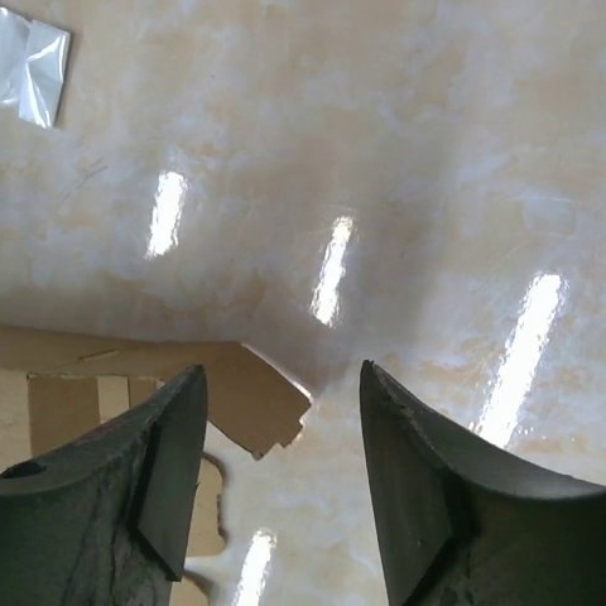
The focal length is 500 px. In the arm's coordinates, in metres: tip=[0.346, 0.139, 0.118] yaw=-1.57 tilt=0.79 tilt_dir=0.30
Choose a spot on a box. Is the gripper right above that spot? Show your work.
Box: pixel (6, 394)
Spot straight below the gripper: (344, 323)
Error right in the picture ≈ -0.122 m
Error up in the picture ≈ -0.023 m
Picture right, in the arm's axes = (cos(yaw), sin(yaw)) = (cos(-1.57), sin(-1.57)) = (0.001, -1.000)
Picture up, in the arm's axes = (-sin(yaw), cos(yaw)) = (1.000, 0.001)
Move = error right · picture right + error up · picture up = -0.122 · (0.001, -1.000) + (-0.023) · (1.000, 0.001) = (-0.023, 0.122) m
New position = tip + move = (0.346, 0.139) + (-0.023, 0.122) = (0.323, 0.261) m
Distance to move = √((-0.023)² + 0.122²) = 0.124 m
Lined up (within 0.02 m)? 0.124 ≥ 0.02, so no
